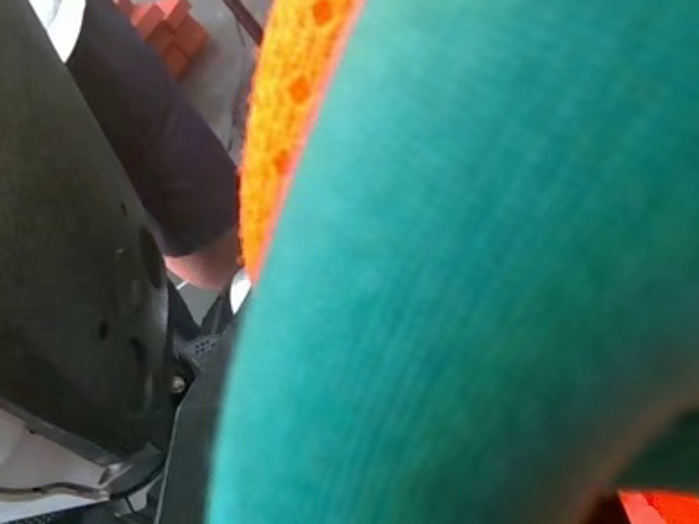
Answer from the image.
depth from camera for the spot at pixel (x=143, y=378)
A. 10.0 inches
B. 14.2 inches
C. 7.0 inches
=> A
depth from camera for the spot at pixel (x=566, y=450)
A. 3.6 inches
B. 2.4 inches
C. 1.6 inches
=> B
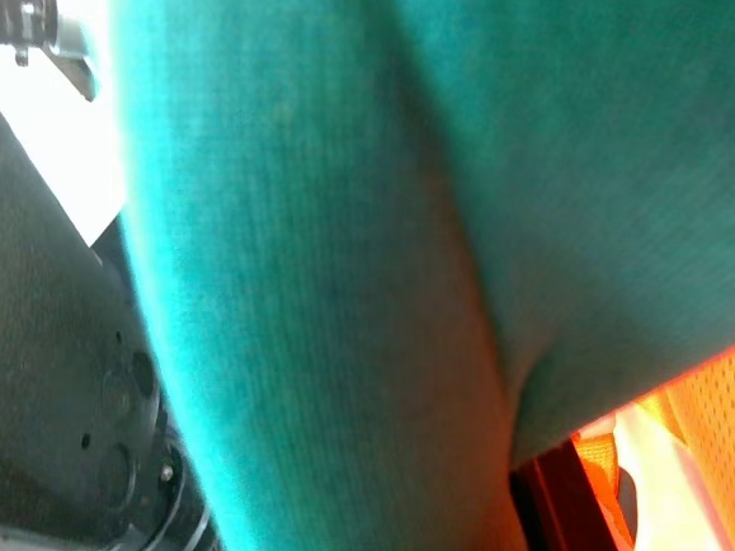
depth from camera for the spot at pixel (x=457, y=219)
A. 9.4 inches
B. 2.1 inches
C. 20.0 inches
D. 4.4 inches
=> B
depth from camera for the spot at pixel (x=477, y=301)
A. 6.5 inches
B. 3.8 inches
C. 2.2 inches
D. 11.2 inches
=> C
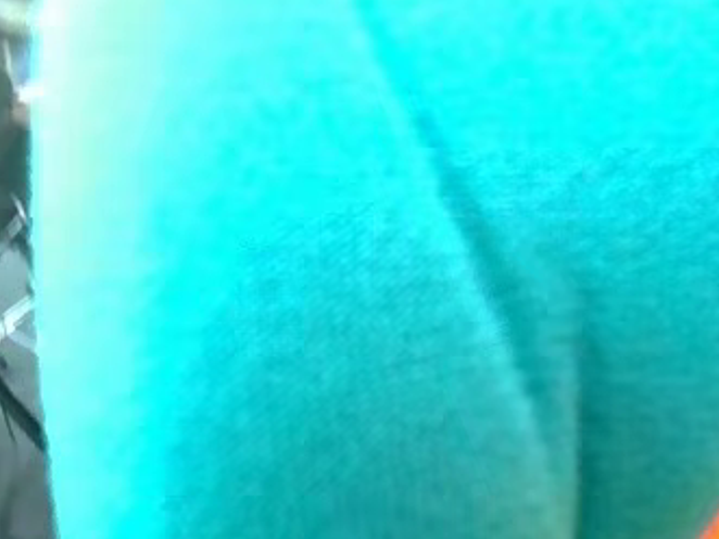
depth from camera for the spot at pixel (x=611, y=27)
A. 3.2 inches
B. 1.5 inches
C. 2.2 inches
D. 4.7 inches
=> C
depth from camera for the spot at pixel (x=140, y=324)
A. 1.3 inches
B. 3.3 inches
C. 5.3 inches
D. 2.0 inches
=> D
